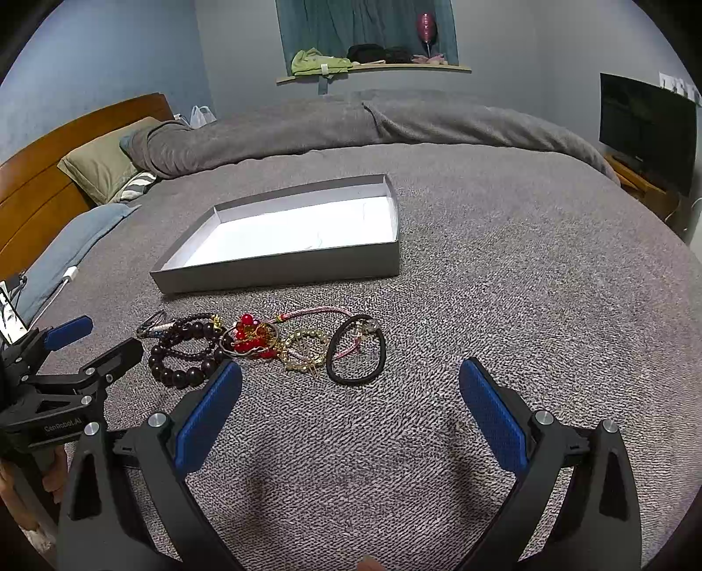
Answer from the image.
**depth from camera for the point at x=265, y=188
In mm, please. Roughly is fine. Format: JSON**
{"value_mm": 522}

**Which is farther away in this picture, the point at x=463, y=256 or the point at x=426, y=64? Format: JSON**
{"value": "point at x=426, y=64"}

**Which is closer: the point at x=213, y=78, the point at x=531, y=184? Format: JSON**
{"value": "point at x=531, y=184"}

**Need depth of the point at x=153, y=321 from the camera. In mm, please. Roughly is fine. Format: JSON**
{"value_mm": 255}

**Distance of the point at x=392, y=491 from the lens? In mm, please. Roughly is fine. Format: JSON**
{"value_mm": 110}

